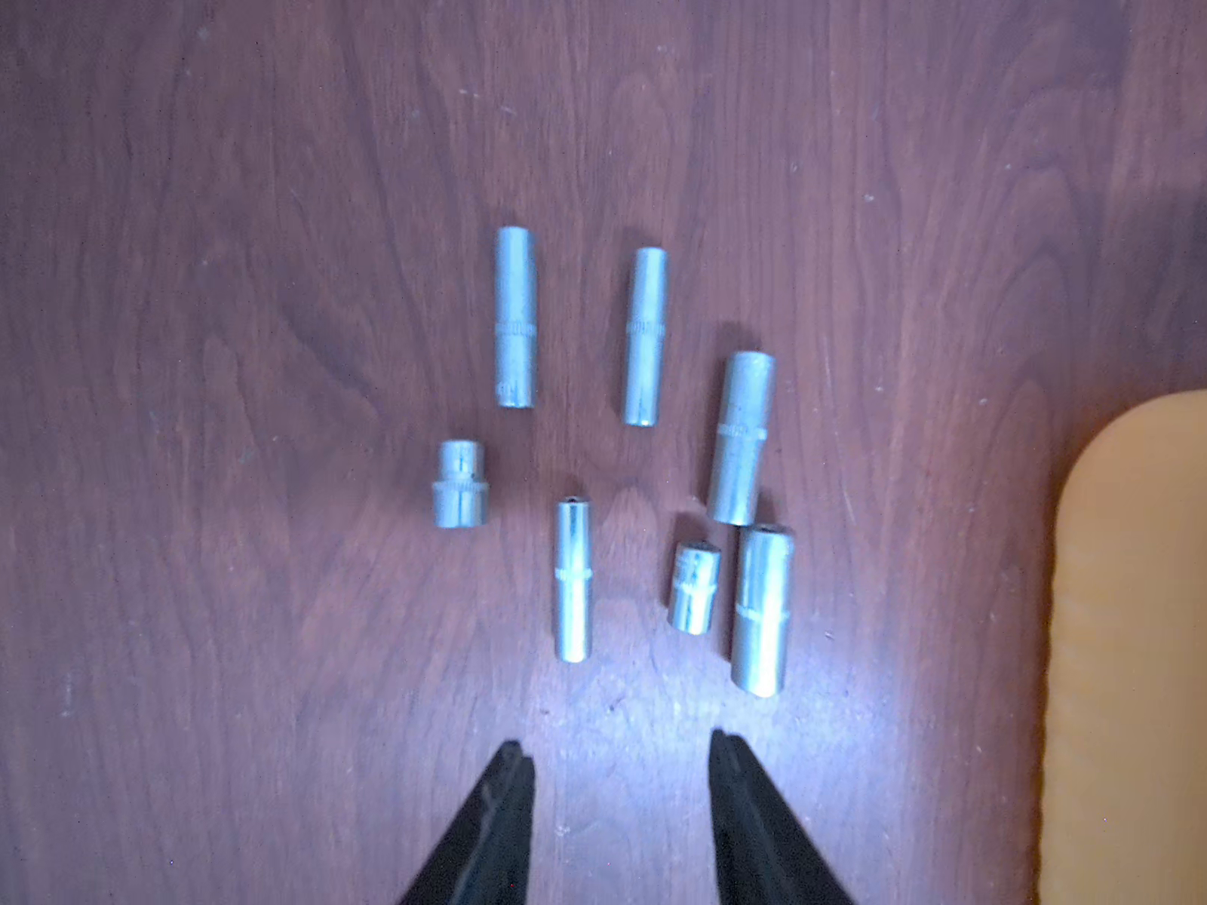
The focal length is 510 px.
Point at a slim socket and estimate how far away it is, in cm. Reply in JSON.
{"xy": [649, 268], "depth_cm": 14.7}
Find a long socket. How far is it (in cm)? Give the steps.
Pixel: (574, 541)
Opposite edges: (572, 662), (575, 497)
Size in pixels = √((575 − 572)² + (662 − 497)²) = 165 px
Physical size ≈ 4.9 cm
Depth = focal length × physical size / size in pixels = 510 × 4.9 / 165 = 15.1 cm
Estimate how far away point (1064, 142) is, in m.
0.166
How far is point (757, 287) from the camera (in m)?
0.161
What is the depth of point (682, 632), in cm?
17.0
